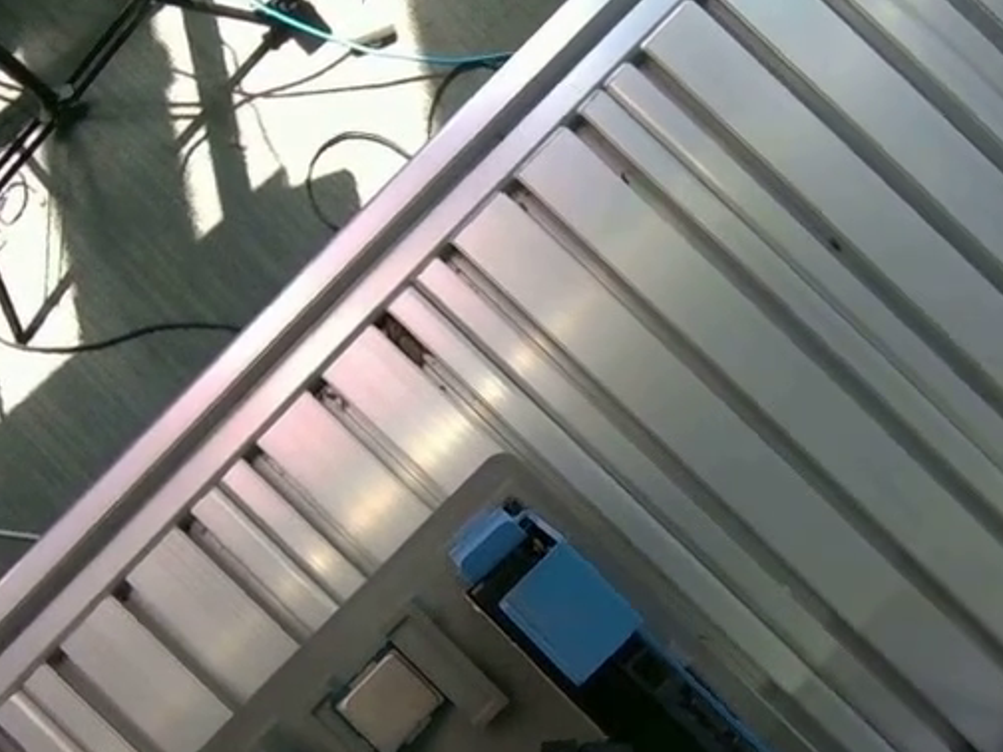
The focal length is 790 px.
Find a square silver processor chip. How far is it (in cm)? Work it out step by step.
Position in the image: (391, 703)
Edge pixels: (360, 734), (419, 675)
Size in pixels = √((419 - 360)² + (734 - 675)²) = 83 px
Physical size ≈ 3.2 cm
Distance from the camera = focal length × physical size / size in pixels = 790 × 3.2 / 83 = 30.5 cm
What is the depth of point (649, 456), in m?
0.338
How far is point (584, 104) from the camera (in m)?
0.342
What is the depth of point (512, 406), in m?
0.337
